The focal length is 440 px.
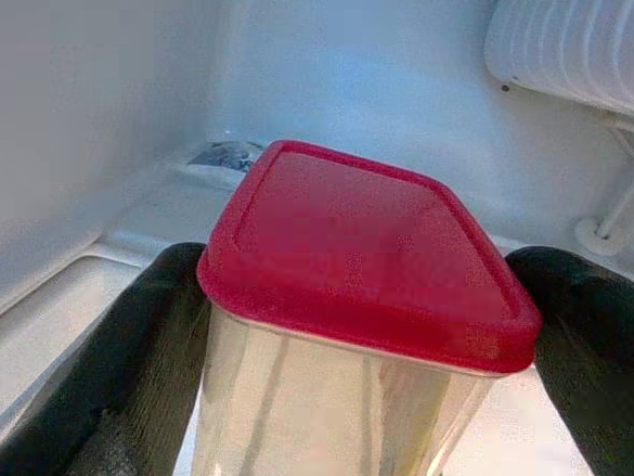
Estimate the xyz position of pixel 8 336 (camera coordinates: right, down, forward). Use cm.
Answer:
(-8.9, 2.8, 12.8)

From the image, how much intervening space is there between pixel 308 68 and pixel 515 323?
0.773 feet

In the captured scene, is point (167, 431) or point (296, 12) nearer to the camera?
point (167, 431)

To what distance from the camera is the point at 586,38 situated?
0.144 metres

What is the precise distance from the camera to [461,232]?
0.339 feet

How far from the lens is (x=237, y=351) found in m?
0.072

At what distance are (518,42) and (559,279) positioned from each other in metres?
0.169

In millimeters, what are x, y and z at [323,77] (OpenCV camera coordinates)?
(4, -100, 272)

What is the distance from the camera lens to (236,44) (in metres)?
0.271

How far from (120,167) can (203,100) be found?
8.8cm

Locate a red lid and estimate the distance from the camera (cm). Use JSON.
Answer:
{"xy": [365, 257], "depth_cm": 8.0}

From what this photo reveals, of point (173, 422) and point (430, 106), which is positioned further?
point (430, 106)

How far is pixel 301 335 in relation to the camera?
0.067 m

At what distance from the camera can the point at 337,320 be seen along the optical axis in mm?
66

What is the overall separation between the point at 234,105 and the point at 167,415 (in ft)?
0.782

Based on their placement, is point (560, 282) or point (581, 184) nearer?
point (560, 282)

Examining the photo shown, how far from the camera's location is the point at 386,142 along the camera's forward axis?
0.918 feet

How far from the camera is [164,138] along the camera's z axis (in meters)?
0.225
